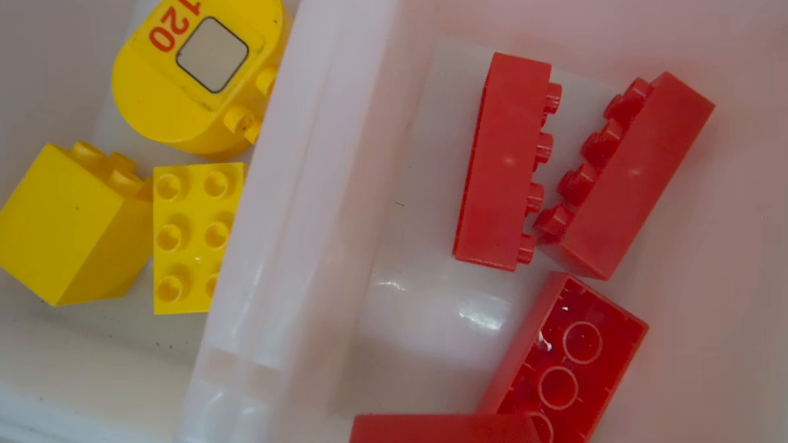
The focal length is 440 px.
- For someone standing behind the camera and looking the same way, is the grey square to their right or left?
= left
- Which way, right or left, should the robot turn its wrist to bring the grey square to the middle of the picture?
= left
